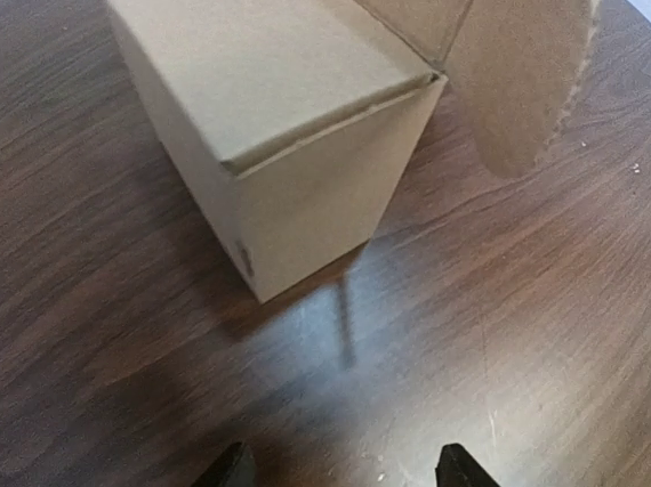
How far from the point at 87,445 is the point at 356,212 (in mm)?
142

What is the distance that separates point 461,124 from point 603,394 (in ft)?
0.57

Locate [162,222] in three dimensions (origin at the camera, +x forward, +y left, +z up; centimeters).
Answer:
(16.6, 7.5, 1.0)

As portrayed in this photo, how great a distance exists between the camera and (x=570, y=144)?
22.1cm

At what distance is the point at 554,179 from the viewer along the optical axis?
205 millimetres

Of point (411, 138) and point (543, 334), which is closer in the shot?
point (411, 138)

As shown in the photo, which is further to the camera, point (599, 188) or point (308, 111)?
point (599, 188)

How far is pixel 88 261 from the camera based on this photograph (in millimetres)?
155

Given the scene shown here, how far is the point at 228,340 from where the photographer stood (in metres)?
0.15

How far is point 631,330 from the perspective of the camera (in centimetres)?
17.3

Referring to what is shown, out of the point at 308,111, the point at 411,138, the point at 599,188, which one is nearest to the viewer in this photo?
the point at 308,111

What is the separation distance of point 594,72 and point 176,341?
0.38 metres

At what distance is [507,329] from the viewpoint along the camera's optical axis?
0.16 meters

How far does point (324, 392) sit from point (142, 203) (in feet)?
0.39

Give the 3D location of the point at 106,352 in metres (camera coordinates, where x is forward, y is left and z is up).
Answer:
(0.140, 0.093, -0.045)

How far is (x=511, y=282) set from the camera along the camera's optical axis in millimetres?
174

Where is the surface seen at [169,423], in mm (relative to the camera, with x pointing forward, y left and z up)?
(132, 63, -70)

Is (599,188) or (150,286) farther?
(599,188)

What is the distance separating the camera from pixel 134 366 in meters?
0.14

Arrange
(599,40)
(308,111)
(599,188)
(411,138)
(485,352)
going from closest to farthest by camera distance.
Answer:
(308,111)
(411,138)
(485,352)
(599,188)
(599,40)

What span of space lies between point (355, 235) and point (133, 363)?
0.350ft

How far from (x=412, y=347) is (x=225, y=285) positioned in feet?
0.27

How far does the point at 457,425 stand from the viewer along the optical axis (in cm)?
14.3
